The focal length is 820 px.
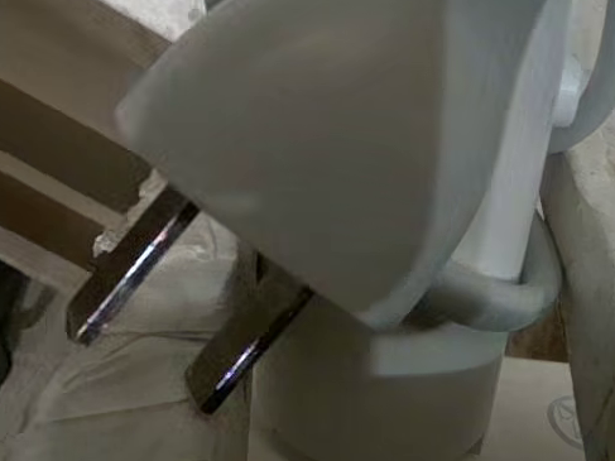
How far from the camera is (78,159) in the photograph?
77.3cm

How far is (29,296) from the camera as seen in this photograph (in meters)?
1.10

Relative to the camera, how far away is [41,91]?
768 mm

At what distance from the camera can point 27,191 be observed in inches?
27.79

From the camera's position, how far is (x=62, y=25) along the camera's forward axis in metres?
0.74
